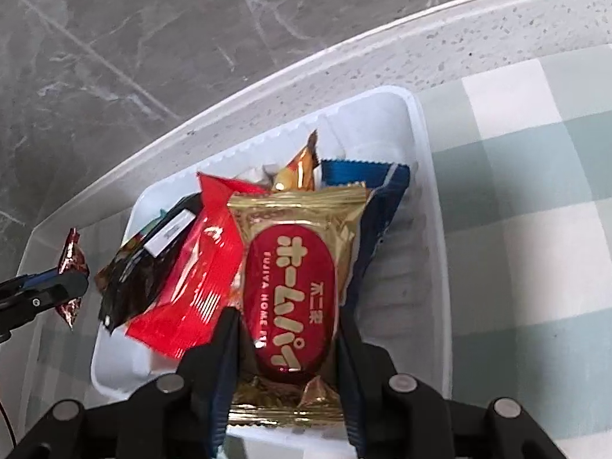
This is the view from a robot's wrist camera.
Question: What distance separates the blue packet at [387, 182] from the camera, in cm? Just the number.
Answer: 17.7

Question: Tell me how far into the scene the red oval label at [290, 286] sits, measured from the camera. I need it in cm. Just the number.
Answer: 10.2

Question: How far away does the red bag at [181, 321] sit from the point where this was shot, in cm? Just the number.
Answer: 18.3

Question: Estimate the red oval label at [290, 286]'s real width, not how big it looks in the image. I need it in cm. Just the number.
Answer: 2.7

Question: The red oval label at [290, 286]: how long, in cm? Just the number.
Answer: 4.6

